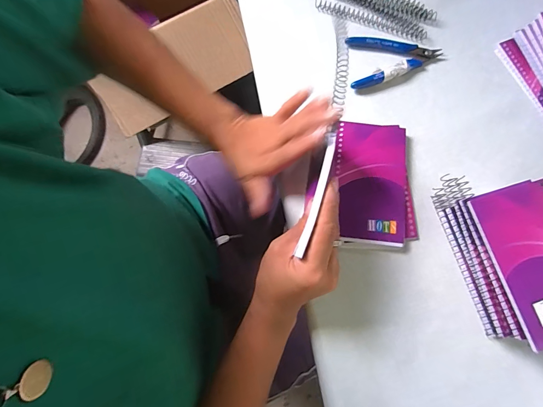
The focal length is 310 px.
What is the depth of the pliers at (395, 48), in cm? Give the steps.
Opposite edges: (345, 40), (442, 54)
Real span across the line of sight ≈ 12.2 cm
Span in pixels = sqrt((442 - 345)^2 + (54 - 40)^2) = 98 px
Distance from the camera = focal length * real span / span in pixels = 310 * 12.2 / 98 = 38.6 cm
